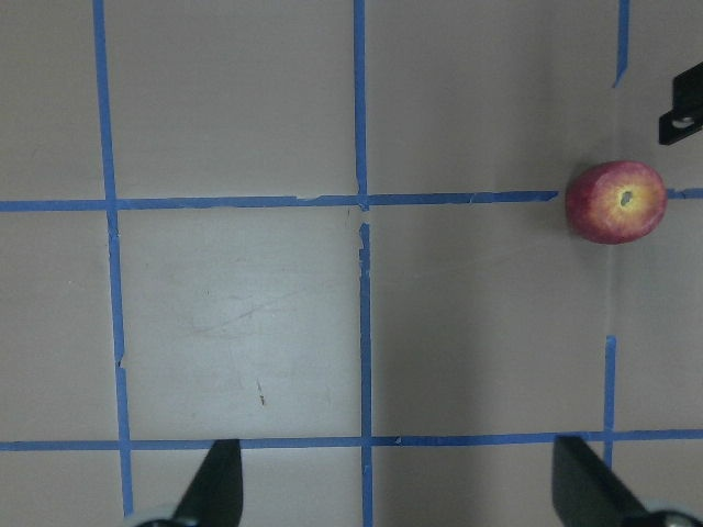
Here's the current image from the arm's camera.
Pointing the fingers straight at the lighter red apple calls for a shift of 8.0 inches to the right and 3.2 inches up.
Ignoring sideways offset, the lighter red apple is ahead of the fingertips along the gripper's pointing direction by 10.8 inches.
